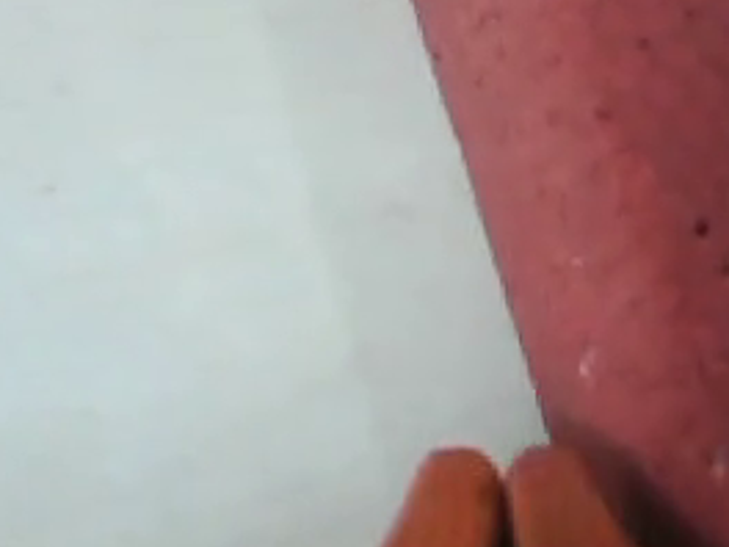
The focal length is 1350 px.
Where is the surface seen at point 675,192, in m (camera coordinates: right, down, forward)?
(0.024, -0.006, 0.105)

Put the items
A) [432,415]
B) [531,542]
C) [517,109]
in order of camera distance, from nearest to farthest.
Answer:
[531,542] → [517,109] → [432,415]

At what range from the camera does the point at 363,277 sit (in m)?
0.150

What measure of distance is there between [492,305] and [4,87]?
0.058 metres

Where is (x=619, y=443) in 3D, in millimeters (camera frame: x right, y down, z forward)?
(22, 15, 117)

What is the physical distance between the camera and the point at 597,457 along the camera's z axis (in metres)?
0.123

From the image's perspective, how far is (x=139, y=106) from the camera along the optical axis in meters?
0.151

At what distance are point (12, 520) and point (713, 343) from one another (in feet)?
0.243

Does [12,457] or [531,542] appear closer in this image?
[531,542]

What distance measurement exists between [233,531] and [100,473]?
0.57 inches

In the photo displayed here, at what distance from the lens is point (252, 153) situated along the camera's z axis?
152 mm

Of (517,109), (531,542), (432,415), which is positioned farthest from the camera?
(432,415)

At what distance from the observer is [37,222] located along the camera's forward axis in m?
0.147

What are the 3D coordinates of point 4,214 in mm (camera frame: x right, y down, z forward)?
(-38, -6, 147)

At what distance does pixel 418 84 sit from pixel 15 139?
4.4cm

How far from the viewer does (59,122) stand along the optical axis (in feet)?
0.492

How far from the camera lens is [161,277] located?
14.7cm

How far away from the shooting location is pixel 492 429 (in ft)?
0.485

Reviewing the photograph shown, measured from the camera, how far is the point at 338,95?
15.4 centimetres

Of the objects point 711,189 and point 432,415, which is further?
point 432,415

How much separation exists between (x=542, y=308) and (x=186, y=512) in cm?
4.2

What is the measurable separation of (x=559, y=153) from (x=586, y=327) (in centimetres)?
1.6

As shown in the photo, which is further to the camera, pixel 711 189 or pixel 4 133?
pixel 4 133
